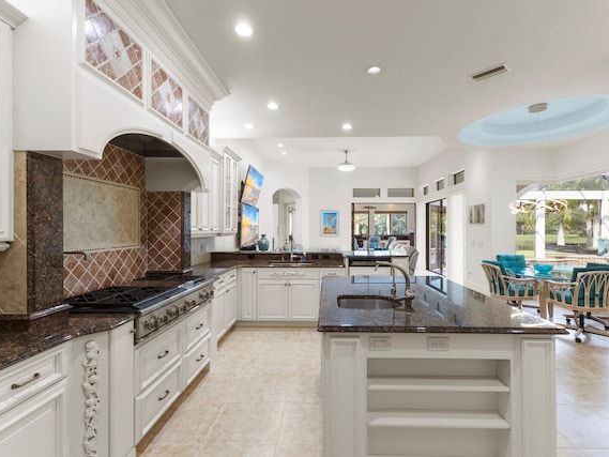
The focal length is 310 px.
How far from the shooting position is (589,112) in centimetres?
436

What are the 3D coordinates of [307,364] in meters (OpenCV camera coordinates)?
(0.04, 1.39, 3.21)

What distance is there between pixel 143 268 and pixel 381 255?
3059mm

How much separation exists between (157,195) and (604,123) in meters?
6.11

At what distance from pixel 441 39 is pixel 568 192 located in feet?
17.9

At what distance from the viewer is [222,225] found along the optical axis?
4364 mm

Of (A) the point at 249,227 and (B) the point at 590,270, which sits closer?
(B) the point at 590,270

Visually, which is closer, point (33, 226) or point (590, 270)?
point (33, 226)

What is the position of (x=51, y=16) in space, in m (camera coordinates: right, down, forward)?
(-1.15, -0.97, 1.49)

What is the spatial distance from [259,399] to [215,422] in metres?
0.39

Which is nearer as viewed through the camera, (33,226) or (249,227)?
(33,226)

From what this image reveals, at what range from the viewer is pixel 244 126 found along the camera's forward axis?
170 inches

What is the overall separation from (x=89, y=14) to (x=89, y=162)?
0.98m

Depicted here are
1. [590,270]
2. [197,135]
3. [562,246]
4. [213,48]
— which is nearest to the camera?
[213,48]

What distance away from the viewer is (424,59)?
8.34 feet

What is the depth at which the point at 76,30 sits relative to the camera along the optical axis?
5.00ft

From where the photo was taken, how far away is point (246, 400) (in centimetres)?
256

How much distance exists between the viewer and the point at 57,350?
4.64 ft

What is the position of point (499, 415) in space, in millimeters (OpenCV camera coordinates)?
(1004, 963, 1562)

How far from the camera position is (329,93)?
3.24 metres

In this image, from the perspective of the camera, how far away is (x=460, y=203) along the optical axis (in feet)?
24.3

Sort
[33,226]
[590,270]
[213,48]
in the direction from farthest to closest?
[590,270] → [213,48] → [33,226]

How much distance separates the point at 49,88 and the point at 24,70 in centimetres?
14
